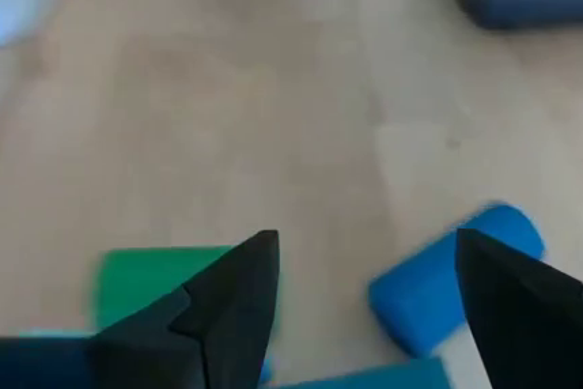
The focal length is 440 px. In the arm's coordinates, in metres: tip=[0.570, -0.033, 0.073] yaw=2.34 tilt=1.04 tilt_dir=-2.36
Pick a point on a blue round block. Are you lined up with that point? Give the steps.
Blue round block: pixel (415, 299)
Spot straight below the gripper: (359, 338)
Error right in the image ~ 0.018 m
Error up in the image ~ 0.004 m
Image right, in the arm's axes = (cos(yaw), sin(yaw)) = (cos(2.34), sin(2.34)) = (-0.696, 0.718)
Image up, in the arm's axes = (-sin(yaw), cos(yaw)) = (-0.718, -0.696)
Move = error right * image right + error up * image up = 0.018 * (-0.696, 0.718) + 0.004 * (-0.718, -0.696) = (-0.015, 0.010) m
New position = tip + move = (0.570, -0.033) + (-0.015, 0.010) = (0.555, -0.023) m
Distance to move = sqrt((-0.015)**2 + 0.010**2) = 0.018 m
Lined up (within 0.02 m)? 0.018 < 0.02, so yes
